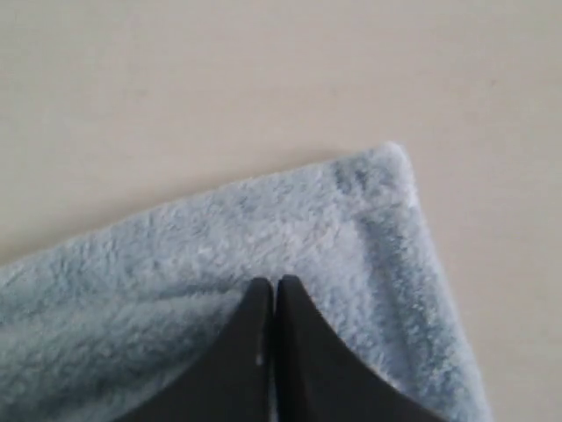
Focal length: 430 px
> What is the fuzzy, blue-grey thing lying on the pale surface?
It is a soft, fluffy cloth that looks like a towel.
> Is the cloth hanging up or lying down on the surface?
Lying down
> farther from camera: the spot at pixel (435, 38) than the spot at pixel (25, 352)? True or false?
True.
> please estimate depth for the towel seen at (263, 237)
Tell me briefly.
I'd say 132 mm.
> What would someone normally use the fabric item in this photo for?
Drying or wiping things
